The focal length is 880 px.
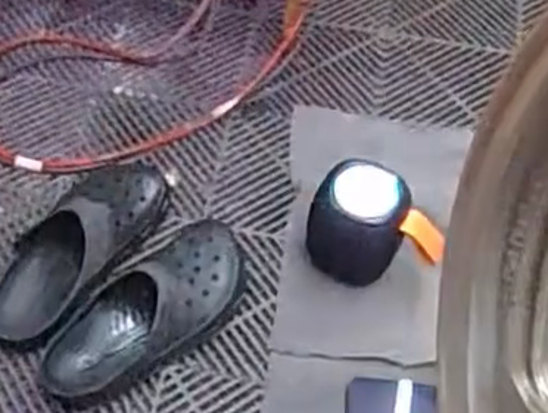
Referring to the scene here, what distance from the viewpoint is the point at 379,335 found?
40.16 inches

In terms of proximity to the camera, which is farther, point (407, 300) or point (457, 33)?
point (457, 33)

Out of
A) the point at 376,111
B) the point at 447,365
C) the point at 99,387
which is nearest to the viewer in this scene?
the point at 447,365

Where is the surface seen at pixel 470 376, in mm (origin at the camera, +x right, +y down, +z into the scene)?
(90, 78, 409)

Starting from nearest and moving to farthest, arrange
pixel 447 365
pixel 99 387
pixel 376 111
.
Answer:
pixel 447 365, pixel 99 387, pixel 376 111

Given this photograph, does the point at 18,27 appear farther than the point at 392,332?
Yes

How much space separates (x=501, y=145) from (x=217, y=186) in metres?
0.84

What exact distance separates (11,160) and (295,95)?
1.350 ft

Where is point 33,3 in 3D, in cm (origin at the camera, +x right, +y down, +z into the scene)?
(-38.6, -32.5, 137.9)

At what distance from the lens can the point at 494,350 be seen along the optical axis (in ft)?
1.32

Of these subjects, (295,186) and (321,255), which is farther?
(295,186)

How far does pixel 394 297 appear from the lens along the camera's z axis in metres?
1.04

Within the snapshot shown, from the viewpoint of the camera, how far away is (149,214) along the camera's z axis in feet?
3.55

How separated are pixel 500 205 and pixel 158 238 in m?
0.73

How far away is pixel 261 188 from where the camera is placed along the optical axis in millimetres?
1177

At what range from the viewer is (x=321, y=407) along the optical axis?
99.6 cm

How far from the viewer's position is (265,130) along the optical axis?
1230mm

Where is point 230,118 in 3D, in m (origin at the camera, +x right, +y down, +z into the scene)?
(-0.061, -0.124, 1.232)

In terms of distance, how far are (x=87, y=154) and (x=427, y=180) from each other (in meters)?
0.47

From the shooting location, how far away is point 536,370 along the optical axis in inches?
15.51

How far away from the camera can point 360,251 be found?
1040 millimetres

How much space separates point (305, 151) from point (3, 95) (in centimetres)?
45.5

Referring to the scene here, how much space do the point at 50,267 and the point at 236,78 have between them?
0.40m
